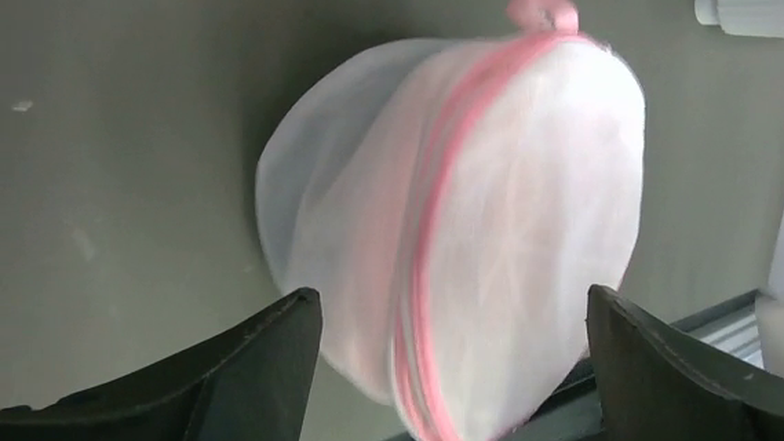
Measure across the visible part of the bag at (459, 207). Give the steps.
Actual size: about 16.3 cm
Opposite edges: (327, 358), (600, 47)
Apparent size = sqrt((600 - 327)^2 + (358 - 47)^2) = 414 px
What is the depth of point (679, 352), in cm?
9.5
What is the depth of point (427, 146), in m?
0.181
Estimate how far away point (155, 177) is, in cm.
24.7
